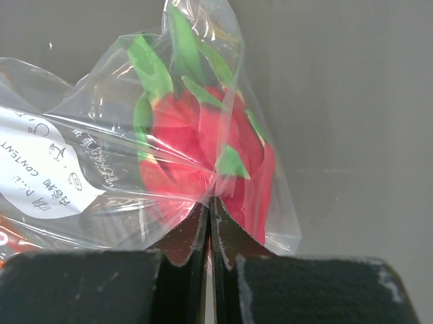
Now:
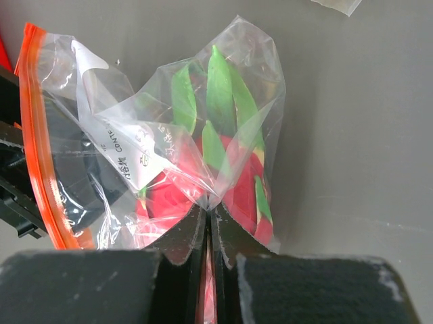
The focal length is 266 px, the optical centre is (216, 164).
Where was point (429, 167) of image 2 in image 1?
[350, 119]
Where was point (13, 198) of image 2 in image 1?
moved
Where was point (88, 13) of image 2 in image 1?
out of view
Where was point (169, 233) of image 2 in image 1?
on the gripper
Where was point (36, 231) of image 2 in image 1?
moved
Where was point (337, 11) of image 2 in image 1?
out of view
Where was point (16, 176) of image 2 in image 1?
moved
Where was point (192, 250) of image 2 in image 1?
on the gripper
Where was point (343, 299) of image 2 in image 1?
on the gripper
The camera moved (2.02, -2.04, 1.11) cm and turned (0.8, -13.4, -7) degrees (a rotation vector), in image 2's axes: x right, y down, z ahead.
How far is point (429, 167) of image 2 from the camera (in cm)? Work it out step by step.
Match in image 1: (350, 119)
Lens distortion: small
Without the rotation = (350, 119) rotated by (-0.8, 13.4, 7) degrees = (445, 139)
Disparity in y = 139 - 167 = -28 px
Pixels from centre = 139 - 164 = -25 px
Depth = (focal length · move down - pixels from centre · move ahead) / disparity = (266 · (-2.04) - (-25) · 1.11) / (-28) = (-542.64 - (-27.75)) / (-28) = -514.89 / (-28) = 18.4 cm
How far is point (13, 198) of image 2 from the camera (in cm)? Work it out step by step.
Match in image 1: it moved, so can't triangulate
Depth ≈ 15.4 cm
